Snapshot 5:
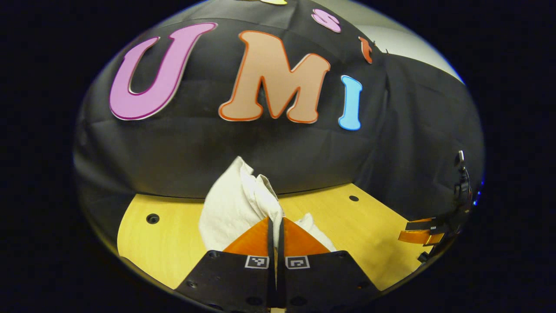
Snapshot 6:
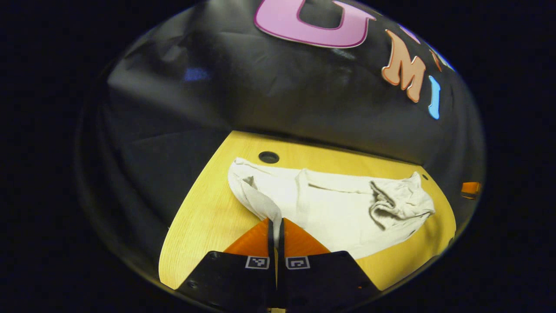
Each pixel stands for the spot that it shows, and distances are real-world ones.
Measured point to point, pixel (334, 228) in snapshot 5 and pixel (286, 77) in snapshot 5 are 56.6cm apart.
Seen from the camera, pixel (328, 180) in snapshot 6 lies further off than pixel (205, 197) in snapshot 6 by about 5.8cm.
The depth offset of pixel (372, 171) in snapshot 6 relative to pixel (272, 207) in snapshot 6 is 23.8cm.
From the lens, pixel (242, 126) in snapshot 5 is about 31.9cm away.
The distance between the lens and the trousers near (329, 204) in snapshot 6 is 23.2cm.
